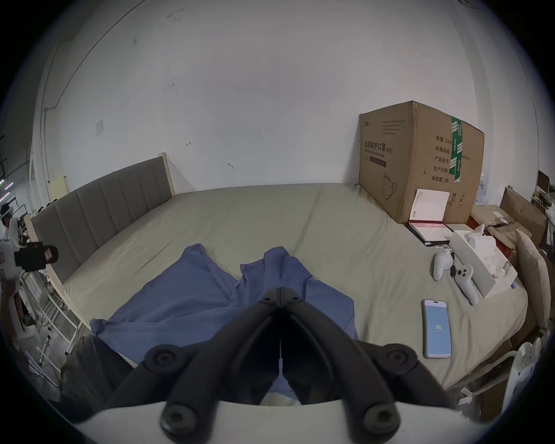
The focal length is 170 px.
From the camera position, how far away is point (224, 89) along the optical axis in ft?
2.906

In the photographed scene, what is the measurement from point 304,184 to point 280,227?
1.977 ft

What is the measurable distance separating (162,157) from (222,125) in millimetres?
575

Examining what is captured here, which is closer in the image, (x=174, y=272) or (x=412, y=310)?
(x=412, y=310)

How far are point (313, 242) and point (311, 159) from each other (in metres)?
0.758

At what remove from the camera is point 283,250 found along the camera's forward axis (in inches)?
19.27

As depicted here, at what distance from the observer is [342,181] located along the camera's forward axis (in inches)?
44.46

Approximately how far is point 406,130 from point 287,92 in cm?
78.0

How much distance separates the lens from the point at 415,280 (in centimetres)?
32.6

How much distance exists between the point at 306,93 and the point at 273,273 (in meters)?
1.079

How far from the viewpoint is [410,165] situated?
0.474 m

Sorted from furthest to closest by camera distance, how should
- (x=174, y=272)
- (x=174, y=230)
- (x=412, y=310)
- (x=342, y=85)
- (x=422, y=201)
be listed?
(x=342, y=85) > (x=174, y=230) > (x=422, y=201) > (x=174, y=272) > (x=412, y=310)

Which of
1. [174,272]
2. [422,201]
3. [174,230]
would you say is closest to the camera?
[174,272]

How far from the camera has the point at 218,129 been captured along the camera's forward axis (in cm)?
103.7

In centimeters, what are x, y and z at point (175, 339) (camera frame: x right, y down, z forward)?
(-20.2, 23.2, 23.7)

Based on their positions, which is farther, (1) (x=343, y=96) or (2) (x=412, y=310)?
(1) (x=343, y=96)

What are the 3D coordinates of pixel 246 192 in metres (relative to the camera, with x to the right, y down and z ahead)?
(-0.203, -0.193, 1.061)

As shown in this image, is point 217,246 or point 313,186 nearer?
point 217,246

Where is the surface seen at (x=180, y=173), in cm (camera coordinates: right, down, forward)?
(-81.3, -40.5, 122.1)

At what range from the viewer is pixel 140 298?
331mm

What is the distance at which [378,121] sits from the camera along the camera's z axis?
0.659 metres

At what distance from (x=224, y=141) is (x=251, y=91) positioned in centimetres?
40.6

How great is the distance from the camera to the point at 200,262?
0.459 m
